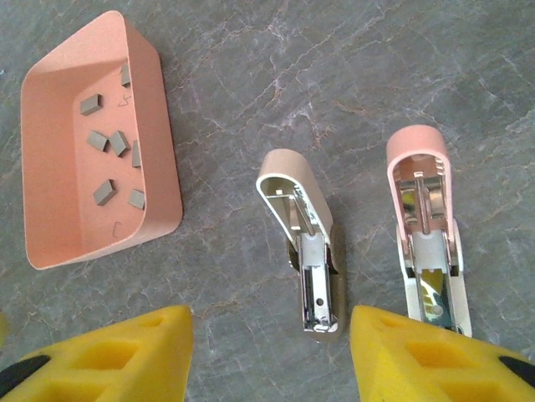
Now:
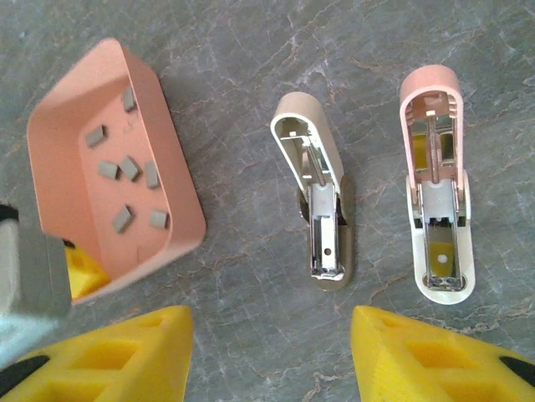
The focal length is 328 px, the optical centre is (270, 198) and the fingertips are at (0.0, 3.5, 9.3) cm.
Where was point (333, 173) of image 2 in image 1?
[322, 225]
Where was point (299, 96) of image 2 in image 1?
[284, 154]
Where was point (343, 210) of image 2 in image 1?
[333, 260]
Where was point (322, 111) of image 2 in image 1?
[307, 167]
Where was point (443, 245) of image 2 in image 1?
[437, 296]
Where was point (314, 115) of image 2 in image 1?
[300, 175]
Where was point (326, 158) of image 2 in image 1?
[314, 212]
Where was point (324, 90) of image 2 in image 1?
[309, 133]
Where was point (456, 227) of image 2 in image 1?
[448, 278]
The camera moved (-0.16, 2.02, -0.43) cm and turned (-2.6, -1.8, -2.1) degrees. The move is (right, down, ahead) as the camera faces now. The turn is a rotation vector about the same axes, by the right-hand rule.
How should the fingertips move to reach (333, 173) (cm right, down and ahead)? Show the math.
Match in image 1: (322, 225)
Lens distortion: small
Without the rotation = (322, 225) rotated by (2.6, 1.8, 2.1) degrees = (332, 212)
Shift in y = 212 - 173 = 39 px
Pixels from centre = 212 - 198 = 14 px
Depth = (focal length · move down - pixels from centre · move ahead) / shift = (328 · 2.02 - 14 · (-0.43)) / 39 = (662.56 - (-6.02)) / 39 = 668.58 / 39 = 17.1 cm
Right of the camera = (x - centre x) · depth / focal length = (333 - 270) · 17.1 / 328 = 3.3 cm
Down from the camera = (y - centre y) · depth / focal length = (173 - 198) · 17.1 / 328 = -1.3 cm
From the fingertips = (right, down, depth) - fingertips = (3.3, -1.3, 17.1) - (0.0, 3.5, 9.3) = (3.3, -4.8, 7.8) cm
Between the fingers? no
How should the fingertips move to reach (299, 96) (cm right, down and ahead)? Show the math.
Match in image 1: (284, 154)
Lens distortion: small
Without the rotation = (284, 154) rotated by (2.6, 1.8, 2.1) degrees = (296, 139)
Shift in y = 139 - 96 = 43 px
Pixels from centre = 139 - 198 = -59 px
Depth = (focal length · move down - pixels from centre · move ahead) / shift = (328 · 2.02 - (-59) · (-0.43)) / 43 = (662.56 - 25.37) / 43 = 637.19 / 43 = 14.8 cm
Right of the camera = (x - centre x) · depth / focal length = (299 - 270) · 14.8 / 328 = 1.3 cm
Down from the camera = (y - centre y) · depth / focal length = (96 - 198) · 14.8 / 328 = -4.6 cm
From the fingertips = (right, down, depth) - fingertips = (1.3, -4.6, 14.8) - (0.0, 3.5, 9.3) = (1.3, -8.1, 5.5) cm
Between the fingers? no
